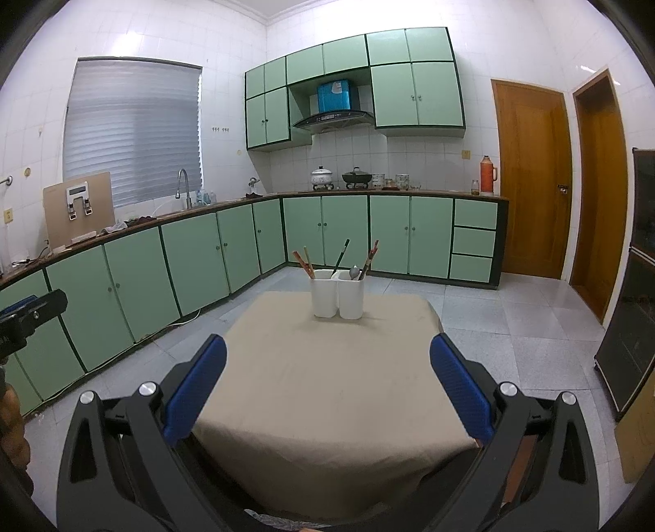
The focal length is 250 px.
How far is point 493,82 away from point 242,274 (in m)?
3.029

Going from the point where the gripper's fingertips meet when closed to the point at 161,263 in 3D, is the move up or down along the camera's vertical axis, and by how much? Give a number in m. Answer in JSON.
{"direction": "up", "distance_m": 0.073}

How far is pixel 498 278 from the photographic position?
5.737 ft

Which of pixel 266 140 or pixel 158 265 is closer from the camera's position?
pixel 158 265

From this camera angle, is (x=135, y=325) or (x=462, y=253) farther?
(x=462, y=253)

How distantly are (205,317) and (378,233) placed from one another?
1.570 m

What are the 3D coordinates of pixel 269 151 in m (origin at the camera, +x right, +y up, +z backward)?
(-0.752, 1.481, -2.880)

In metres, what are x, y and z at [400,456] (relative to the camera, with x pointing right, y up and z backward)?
(0.110, -0.293, -0.299)

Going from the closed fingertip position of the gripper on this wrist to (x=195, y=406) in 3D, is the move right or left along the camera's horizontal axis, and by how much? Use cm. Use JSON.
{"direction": "left", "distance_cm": 5.6}

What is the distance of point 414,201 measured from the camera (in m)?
1.891

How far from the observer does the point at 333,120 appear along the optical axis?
2031mm

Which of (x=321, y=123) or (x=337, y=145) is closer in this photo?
(x=321, y=123)

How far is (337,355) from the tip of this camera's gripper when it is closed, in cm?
45.0

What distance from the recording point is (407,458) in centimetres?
29.6

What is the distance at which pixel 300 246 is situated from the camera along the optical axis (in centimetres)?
255.9

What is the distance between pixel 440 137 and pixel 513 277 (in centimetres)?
155.5

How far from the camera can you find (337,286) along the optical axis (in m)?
0.664

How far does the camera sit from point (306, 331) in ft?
2.120

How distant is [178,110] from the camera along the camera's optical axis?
170.2 cm

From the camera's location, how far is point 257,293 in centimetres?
208.3

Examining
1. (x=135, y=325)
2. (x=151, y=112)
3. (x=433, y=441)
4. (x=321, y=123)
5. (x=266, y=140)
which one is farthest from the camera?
(x=266, y=140)

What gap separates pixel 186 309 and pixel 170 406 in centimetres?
185.2

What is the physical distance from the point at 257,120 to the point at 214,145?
0.574 metres

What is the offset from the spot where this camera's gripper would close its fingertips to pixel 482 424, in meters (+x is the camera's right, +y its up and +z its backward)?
(0.054, -0.019, 0.064)

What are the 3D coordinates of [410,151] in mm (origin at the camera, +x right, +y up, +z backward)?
(806, 1162, -2216)

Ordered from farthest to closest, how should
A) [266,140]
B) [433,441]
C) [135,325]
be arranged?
1. [266,140]
2. [135,325]
3. [433,441]

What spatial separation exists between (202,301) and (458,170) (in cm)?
253.0
